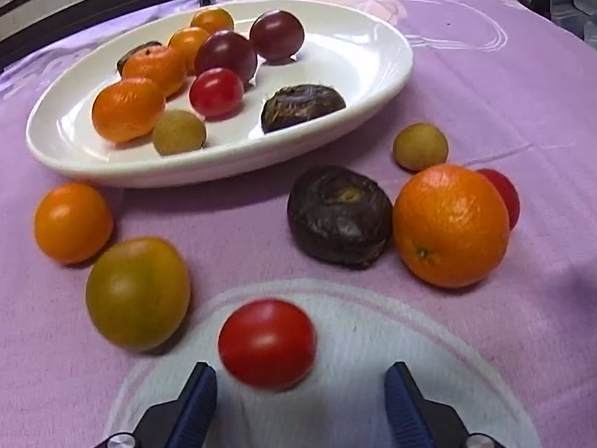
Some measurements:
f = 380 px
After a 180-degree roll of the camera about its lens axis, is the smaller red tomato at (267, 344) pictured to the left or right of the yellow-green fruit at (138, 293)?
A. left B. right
A
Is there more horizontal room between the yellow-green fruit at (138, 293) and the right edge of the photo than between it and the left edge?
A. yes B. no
A
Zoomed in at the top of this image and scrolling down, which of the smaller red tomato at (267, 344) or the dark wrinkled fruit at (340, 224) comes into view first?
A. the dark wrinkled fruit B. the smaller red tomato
A
